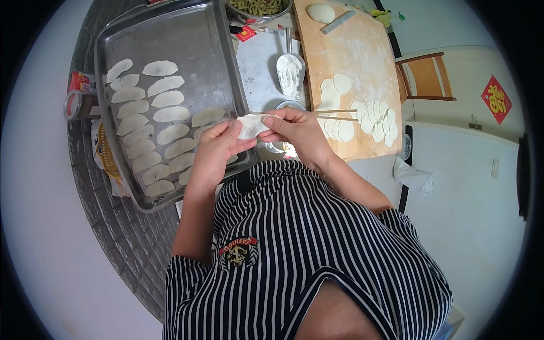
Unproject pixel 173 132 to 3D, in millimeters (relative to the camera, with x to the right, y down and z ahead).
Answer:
(-253, -119, 424)

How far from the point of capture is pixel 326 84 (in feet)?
1.686

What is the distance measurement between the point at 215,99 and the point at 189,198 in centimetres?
31.5

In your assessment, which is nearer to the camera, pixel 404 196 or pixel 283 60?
pixel 283 60

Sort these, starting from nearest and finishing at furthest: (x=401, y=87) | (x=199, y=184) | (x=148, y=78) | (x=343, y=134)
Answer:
1. (x=199, y=184)
2. (x=148, y=78)
3. (x=343, y=134)
4. (x=401, y=87)

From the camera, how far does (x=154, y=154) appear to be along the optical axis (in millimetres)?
420

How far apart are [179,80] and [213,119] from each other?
158 mm

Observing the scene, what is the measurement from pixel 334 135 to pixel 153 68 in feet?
2.052

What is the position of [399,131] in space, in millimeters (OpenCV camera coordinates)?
(668, -218, 655)

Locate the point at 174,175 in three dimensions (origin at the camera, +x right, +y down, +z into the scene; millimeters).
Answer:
(-266, -2, 463)

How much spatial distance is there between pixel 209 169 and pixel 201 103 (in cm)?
27.0

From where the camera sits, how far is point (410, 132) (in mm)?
1635

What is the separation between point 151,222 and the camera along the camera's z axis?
76.6 centimetres

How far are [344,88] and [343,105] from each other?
0.064m

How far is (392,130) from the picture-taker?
63.7cm

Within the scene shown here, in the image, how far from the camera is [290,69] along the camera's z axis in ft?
1.666

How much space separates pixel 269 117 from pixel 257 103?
276mm

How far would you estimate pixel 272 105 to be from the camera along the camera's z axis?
1.785 feet

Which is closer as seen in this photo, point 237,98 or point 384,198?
point 384,198

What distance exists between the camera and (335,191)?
319mm

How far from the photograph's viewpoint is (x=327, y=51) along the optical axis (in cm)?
47.5

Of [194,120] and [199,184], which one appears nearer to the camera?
[199,184]

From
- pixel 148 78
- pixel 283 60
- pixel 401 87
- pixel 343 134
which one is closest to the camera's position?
pixel 148 78
